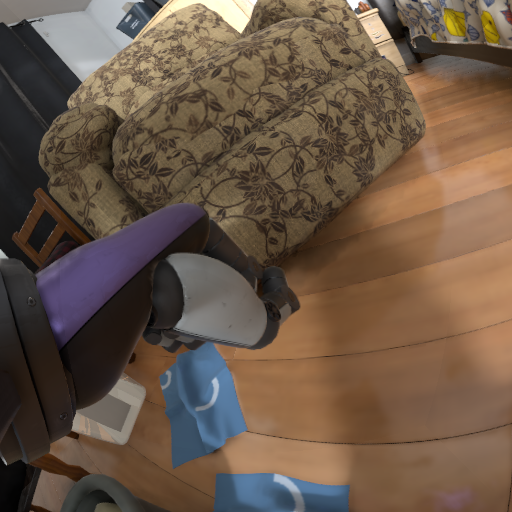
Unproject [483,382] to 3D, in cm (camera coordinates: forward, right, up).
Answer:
(19.0, 28.4, -15.8)

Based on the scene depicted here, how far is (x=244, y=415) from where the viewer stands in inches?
14.86

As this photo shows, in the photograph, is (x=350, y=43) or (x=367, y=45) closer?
(x=350, y=43)

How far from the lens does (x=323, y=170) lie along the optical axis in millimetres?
428

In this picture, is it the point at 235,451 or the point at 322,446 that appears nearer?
the point at 322,446

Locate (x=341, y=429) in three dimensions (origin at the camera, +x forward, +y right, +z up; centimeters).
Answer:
(27.3, 11.8, -23.9)

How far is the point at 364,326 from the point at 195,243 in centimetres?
32.0

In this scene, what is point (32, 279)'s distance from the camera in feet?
0.221

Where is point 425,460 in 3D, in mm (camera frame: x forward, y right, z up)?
(176, 201, -242)

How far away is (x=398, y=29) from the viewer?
3.612 ft

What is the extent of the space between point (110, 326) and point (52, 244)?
3.464 ft

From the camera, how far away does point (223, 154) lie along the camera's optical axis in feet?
1.377

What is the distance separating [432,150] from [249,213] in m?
0.574

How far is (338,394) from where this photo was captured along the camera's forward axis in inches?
12.43

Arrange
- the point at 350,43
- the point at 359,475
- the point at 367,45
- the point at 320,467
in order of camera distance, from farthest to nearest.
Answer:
1. the point at 367,45
2. the point at 350,43
3. the point at 320,467
4. the point at 359,475

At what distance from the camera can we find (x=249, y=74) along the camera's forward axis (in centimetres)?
37.7

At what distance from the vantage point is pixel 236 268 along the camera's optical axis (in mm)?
240

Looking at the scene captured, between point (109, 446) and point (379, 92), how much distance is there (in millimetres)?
1130

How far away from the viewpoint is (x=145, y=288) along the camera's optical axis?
4.26 inches

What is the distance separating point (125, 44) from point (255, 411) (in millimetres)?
3048

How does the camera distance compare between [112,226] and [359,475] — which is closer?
[359,475]

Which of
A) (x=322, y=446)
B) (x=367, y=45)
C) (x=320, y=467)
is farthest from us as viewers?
(x=367, y=45)

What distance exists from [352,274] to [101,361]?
1.496 ft
